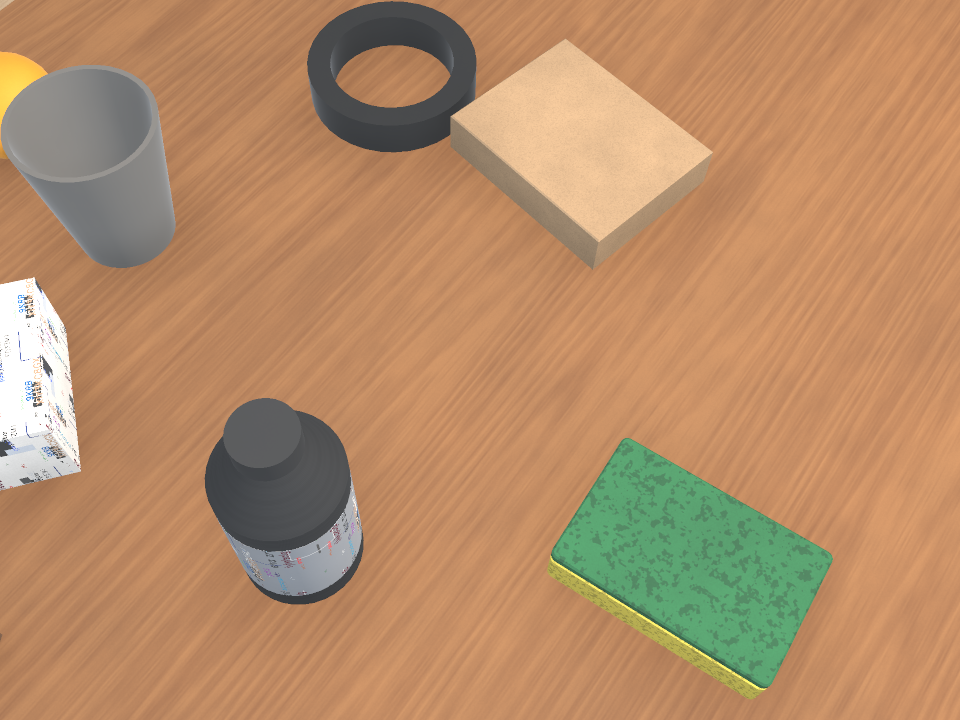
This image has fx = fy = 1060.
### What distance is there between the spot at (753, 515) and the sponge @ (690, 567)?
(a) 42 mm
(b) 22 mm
a

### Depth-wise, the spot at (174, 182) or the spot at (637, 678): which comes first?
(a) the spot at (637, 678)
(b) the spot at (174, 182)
a

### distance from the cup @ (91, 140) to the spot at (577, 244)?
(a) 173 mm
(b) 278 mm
b

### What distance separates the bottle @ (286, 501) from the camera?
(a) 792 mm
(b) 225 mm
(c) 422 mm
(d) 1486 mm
c

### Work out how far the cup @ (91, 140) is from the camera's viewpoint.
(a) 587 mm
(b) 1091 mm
a

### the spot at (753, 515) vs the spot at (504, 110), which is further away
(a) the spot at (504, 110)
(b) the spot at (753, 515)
a

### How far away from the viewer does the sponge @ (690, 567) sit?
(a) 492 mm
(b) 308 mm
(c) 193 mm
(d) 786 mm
a

